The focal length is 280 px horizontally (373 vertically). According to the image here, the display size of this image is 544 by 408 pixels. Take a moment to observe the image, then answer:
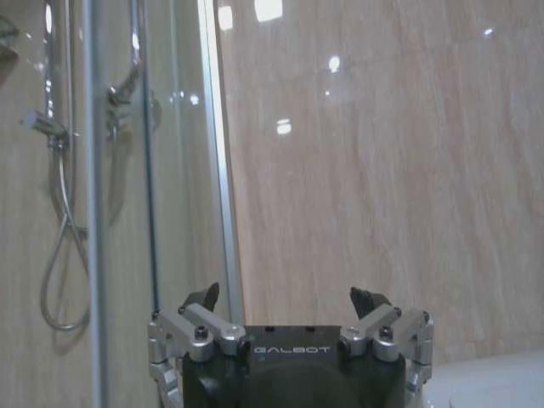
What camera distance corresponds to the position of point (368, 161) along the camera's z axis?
0.64 meters

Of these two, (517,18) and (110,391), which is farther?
(517,18)

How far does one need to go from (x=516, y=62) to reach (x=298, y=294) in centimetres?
65.3

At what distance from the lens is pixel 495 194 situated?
1.971 ft

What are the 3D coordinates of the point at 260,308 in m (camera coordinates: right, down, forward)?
(-0.030, 0.167, 0.621)

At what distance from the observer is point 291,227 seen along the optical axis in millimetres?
638

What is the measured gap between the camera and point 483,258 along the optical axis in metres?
0.58

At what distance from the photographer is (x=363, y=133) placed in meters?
0.65

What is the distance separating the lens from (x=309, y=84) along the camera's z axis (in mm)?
684

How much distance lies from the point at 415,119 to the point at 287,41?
1.134ft

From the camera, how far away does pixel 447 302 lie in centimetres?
57.9

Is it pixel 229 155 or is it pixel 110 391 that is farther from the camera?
pixel 229 155

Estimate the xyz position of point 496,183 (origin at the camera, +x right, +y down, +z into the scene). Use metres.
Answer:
(0.495, -0.045, 0.604)

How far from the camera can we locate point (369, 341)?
127 millimetres

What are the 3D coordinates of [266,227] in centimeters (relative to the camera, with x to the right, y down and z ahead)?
(-1.8, 3.1, 64.5)

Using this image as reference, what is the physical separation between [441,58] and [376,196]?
1.012ft

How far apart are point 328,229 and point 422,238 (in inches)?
8.05

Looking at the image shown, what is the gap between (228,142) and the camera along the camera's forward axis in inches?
25.34

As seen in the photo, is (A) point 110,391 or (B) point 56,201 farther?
(B) point 56,201

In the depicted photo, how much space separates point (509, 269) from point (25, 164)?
1.12m

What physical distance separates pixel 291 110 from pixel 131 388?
21.56 inches
